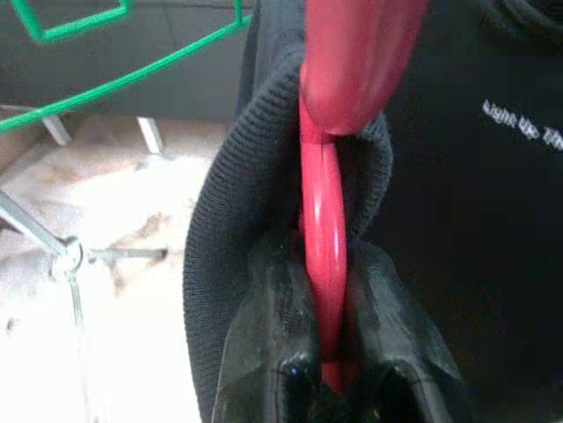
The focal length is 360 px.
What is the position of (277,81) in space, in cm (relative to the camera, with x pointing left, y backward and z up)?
(0.2, -6.9, 2.5)

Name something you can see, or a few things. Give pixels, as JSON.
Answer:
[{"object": "red hanger", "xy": [325, 221]}]

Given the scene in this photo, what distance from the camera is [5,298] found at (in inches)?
36.08

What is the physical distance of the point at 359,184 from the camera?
83 millimetres

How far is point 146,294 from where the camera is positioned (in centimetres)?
92.2

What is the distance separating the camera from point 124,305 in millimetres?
904

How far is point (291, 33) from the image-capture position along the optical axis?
9.2 centimetres

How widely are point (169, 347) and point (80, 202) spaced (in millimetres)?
610

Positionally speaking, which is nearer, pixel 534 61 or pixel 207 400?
pixel 207 400

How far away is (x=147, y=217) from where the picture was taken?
110.1 centimetres

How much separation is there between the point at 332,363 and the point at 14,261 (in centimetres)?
120.7

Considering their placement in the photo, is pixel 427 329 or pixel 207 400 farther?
pixel 207 400

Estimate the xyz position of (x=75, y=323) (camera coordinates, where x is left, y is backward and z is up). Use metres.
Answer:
(0.521, -0.869, -0.278)

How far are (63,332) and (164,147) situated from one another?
2.346 ft

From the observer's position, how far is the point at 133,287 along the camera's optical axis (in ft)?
3.07

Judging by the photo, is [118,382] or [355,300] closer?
[355,300]

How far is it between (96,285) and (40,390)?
0.853ft

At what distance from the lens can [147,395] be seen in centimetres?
76.7
